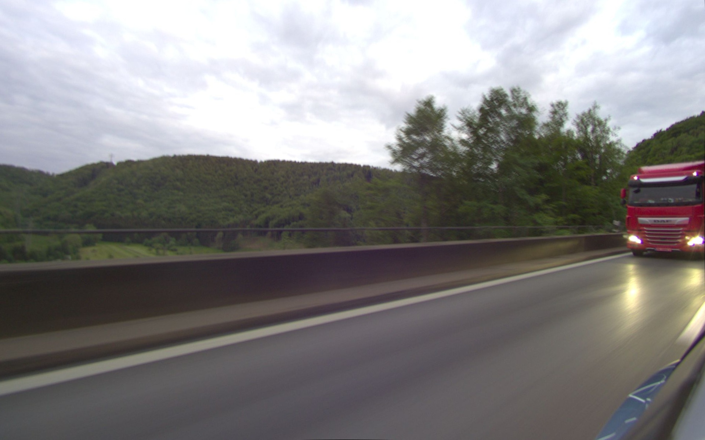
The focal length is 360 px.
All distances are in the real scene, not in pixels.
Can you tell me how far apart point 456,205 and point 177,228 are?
179 feet

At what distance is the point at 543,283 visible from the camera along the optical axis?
840cm

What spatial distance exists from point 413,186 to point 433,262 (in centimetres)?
4421

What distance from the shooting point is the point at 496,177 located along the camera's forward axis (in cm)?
4849

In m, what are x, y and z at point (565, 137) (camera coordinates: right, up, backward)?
(29.05, 10.09, -48.59)

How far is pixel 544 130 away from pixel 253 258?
59070 millimetres

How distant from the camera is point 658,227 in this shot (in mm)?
14671

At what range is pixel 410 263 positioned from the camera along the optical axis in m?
8.10

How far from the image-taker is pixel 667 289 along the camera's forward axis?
7.79 metres

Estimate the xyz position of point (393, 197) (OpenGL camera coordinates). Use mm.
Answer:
(6829, 2694, -54992)

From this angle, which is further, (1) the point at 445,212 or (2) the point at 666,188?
(1) the point at 445,212

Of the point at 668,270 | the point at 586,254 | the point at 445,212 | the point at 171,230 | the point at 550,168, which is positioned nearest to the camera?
the point at 171,230

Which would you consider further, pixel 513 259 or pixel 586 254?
pixel 586 254

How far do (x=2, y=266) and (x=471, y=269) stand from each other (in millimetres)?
9003

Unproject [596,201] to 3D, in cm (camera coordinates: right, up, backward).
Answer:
(3552, 191, -5208)

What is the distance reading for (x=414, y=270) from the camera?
8113 millimetres

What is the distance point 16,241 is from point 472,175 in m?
50.5

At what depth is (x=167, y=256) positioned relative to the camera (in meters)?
5.15

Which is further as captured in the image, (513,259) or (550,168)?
(550,168)

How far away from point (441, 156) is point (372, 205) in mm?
14081

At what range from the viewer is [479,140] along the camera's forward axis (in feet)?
172

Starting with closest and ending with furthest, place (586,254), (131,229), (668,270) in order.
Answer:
(131,229)
(668,270)
(586,254)

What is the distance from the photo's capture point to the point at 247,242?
18.8ft
